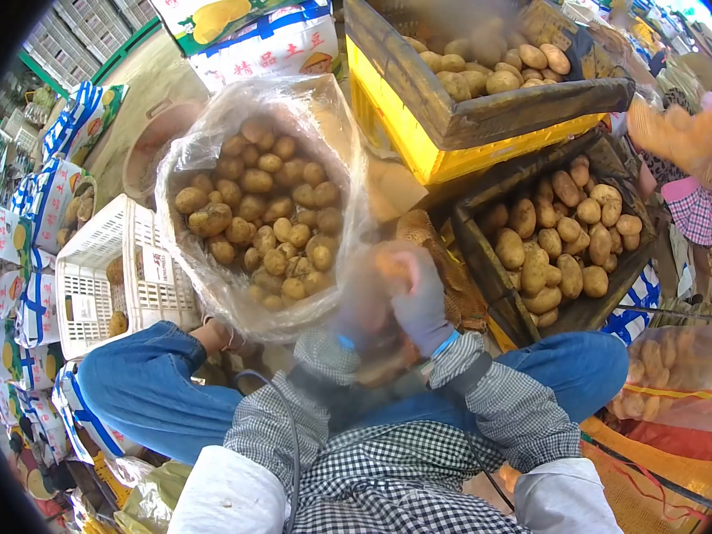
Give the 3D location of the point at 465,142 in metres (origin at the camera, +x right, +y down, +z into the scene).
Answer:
(0.161, -0.188, 0.357)

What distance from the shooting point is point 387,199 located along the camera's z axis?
50.8cm

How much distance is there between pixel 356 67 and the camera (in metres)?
0.52

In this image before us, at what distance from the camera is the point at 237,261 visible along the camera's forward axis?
689 mm

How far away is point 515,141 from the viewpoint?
457 millimetres

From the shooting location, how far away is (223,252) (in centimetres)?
60.8

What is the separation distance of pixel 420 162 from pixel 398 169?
75mm

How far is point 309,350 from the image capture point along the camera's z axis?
32.8 centimetres

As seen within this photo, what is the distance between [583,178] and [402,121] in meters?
0.56

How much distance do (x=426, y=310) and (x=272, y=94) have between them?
1.768ft

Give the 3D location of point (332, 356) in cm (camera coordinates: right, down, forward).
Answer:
(-3.0, 11.2, 32.7)

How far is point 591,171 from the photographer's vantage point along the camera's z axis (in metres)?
0.59

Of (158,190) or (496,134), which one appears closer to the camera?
(496,134)

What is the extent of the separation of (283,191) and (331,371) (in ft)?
1.78

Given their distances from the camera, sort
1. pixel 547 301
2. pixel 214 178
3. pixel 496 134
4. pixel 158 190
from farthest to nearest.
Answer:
pixel 214 178 → pixel 547 301 → pixel 158 190 → pixel 496 134

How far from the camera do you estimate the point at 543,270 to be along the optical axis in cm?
50.9

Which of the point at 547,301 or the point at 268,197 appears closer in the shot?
the point at 547,301

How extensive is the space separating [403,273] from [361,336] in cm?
10.0

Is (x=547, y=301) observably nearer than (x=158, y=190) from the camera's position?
No

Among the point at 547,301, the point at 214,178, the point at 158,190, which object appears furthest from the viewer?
the point at 214,178

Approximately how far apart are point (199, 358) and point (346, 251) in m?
0.38

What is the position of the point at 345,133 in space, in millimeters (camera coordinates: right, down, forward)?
(-24, -269, 507)

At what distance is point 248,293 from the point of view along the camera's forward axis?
64.2cm
